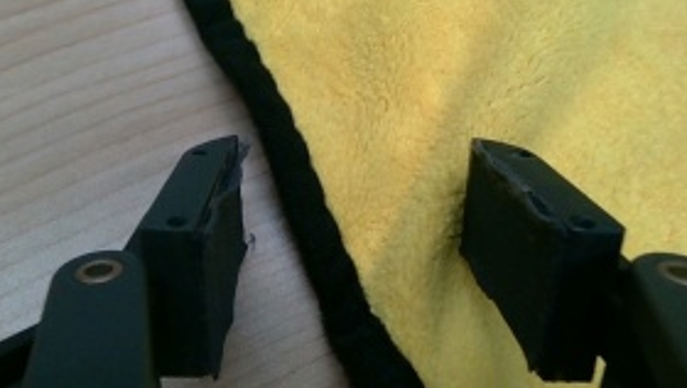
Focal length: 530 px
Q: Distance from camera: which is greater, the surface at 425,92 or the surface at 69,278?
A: surface at 425,92
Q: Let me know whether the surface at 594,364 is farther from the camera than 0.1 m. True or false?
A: False.
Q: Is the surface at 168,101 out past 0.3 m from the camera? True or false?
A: False.
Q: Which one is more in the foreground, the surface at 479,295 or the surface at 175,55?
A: surface at 479,295
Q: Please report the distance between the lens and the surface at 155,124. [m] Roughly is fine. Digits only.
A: 0.12
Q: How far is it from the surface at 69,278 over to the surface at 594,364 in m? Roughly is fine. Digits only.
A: 0.07
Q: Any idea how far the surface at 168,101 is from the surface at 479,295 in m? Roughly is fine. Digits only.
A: 0.08
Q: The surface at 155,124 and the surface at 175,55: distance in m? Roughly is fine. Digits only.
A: 0.02
